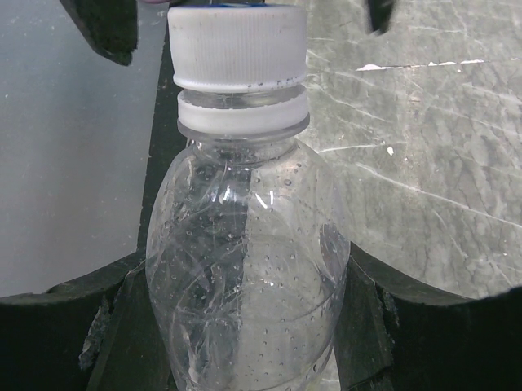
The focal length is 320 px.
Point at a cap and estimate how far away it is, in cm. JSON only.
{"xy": [229, 48], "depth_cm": 5.9}
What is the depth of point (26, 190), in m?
0.393
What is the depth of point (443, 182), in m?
0.277
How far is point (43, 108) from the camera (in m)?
0.412
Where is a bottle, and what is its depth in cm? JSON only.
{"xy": [249, 246], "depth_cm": 7.3}
